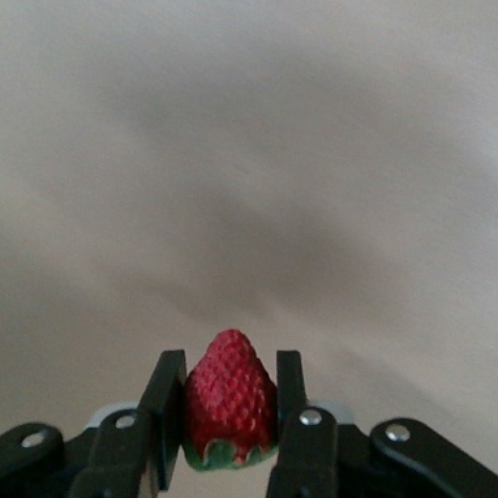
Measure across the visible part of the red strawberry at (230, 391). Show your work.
True span ≈ 3.8 cm
Opposite edges: (230, 329), (230, 468)
Apparent span = 468 − 329 = 139 px
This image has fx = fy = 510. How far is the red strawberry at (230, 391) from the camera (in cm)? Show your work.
Distance = focal length × true span ÷ apparent span = 510 × 3.8 ÷ 139 = 13.9 cm
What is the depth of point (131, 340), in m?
0.22
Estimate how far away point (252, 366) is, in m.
0.14
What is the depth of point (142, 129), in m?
0.21
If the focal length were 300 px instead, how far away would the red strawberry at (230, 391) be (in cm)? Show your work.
Distance = focal length × true span ÷ apparent span = 300 × 3.8 ÷ 139 = 8.2 cm
